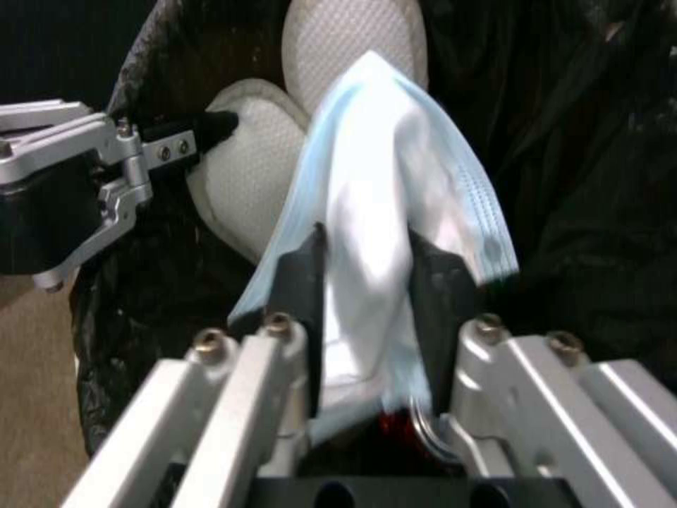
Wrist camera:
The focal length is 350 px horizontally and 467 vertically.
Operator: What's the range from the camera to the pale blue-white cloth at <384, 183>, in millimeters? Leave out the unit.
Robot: 134
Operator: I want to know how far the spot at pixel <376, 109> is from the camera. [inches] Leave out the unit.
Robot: 5.6
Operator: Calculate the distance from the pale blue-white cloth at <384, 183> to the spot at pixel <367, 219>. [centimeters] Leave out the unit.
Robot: 1.3
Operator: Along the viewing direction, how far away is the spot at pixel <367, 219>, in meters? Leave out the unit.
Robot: 0.133
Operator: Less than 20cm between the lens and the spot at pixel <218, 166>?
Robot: No.
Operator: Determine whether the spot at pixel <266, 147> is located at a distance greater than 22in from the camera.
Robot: No.
